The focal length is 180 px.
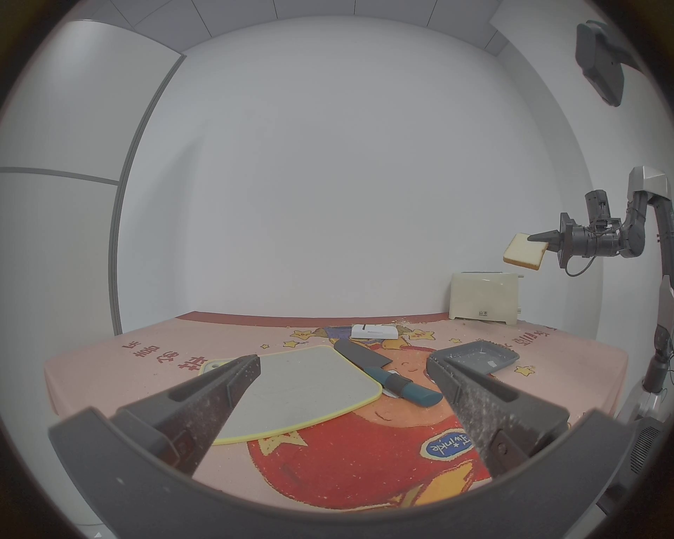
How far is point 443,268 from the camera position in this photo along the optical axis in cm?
64.5

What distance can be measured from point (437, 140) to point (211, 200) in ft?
3.286

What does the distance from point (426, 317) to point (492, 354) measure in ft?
1.077

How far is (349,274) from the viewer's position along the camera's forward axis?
0.638 meters

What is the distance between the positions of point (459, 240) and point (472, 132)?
1.974 ft

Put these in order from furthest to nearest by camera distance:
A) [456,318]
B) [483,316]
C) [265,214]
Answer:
[265,214], [456,318], [483,316]

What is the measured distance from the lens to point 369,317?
639mm

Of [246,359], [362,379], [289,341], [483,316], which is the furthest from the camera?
[483,316]

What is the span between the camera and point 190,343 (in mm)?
339

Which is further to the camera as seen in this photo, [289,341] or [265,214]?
[265,214]

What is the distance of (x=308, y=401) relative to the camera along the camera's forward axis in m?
0.204

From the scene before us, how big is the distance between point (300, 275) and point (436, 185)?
0.642 meters

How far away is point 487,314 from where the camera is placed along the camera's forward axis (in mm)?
467

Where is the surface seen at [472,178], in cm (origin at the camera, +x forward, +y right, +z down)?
(64.8, 59.6, -40.5)

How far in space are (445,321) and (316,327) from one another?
41.3 centimetres

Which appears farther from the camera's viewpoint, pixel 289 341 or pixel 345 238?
pixel 345 238

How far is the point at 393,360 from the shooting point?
0.318 m

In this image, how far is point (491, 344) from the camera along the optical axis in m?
0.303

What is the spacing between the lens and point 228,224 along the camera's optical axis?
630mm

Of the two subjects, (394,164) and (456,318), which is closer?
(456,318)

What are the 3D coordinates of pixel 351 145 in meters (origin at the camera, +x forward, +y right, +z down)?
(0.639, 0.053, -0.491)

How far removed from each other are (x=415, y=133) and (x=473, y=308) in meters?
0.736

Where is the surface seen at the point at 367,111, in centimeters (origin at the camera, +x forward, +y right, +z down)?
(64.0, 12.6, -69.1)
